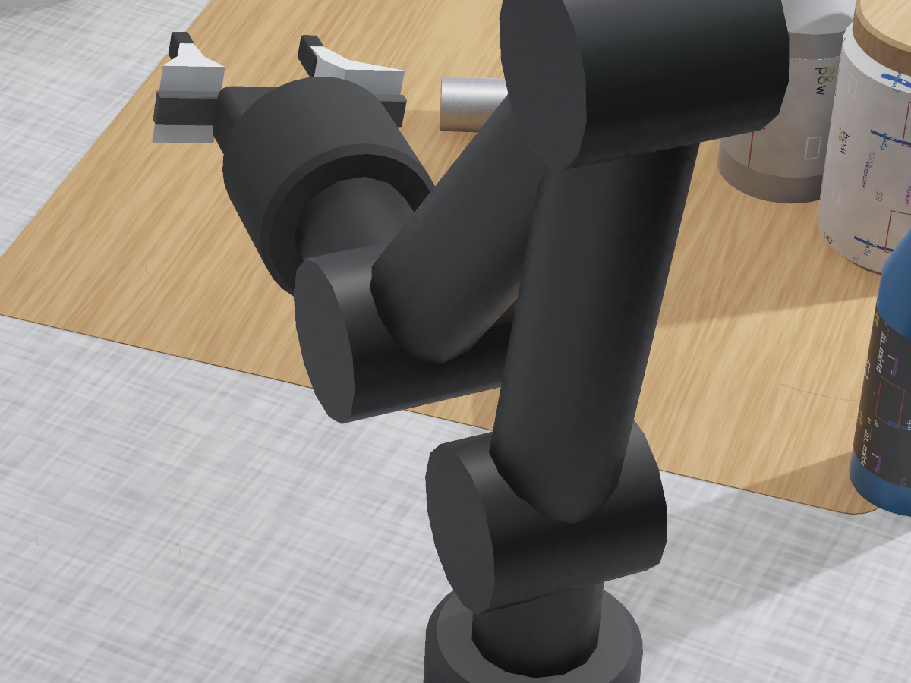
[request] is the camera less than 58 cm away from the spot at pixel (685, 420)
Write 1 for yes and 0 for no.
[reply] 0
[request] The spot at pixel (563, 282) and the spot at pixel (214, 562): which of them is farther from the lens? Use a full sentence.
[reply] Of the spot at pixel (563, 282) and the spot at pixel (214, 562), the one farther from the camera is the spot at pixel (214, 562).
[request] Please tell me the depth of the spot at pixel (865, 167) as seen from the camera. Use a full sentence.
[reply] The spot at pixel (865, 167) appears at a camera distance of 124.9 cm.
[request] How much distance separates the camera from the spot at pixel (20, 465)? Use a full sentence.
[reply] The spot at pixel (20, 465) has a depth from the camera of 114.7 cm.
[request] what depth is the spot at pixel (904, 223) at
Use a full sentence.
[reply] The distance between the lens and the spot at pixel (904, 223) is 125.5 cm.
